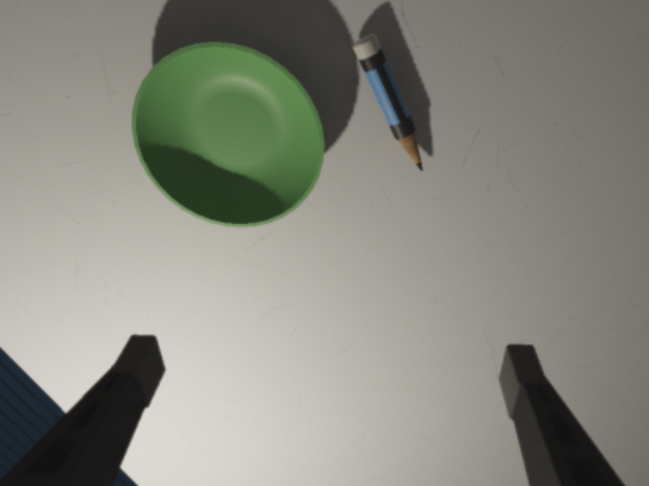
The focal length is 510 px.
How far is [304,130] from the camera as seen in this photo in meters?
0.377

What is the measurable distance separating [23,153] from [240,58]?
0.198 meters

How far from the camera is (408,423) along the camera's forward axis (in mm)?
563

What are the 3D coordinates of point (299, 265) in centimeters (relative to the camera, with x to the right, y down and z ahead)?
(-2.2, 2.1, 45.7)

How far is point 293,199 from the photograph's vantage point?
0.393 m

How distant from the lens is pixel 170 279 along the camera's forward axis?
1.548ft

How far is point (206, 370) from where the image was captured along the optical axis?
1.744ft

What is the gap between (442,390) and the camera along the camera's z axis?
1.747ft

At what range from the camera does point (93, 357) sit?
529mm

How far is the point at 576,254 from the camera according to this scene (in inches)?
17.22

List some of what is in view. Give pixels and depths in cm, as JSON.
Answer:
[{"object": "marker", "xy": [387, 94], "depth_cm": 35.8}, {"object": "bowl", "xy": [227, 135], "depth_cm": 39.3}]

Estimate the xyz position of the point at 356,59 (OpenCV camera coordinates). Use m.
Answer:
(0.023, -0.128, 0.364)

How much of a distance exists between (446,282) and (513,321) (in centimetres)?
8.4
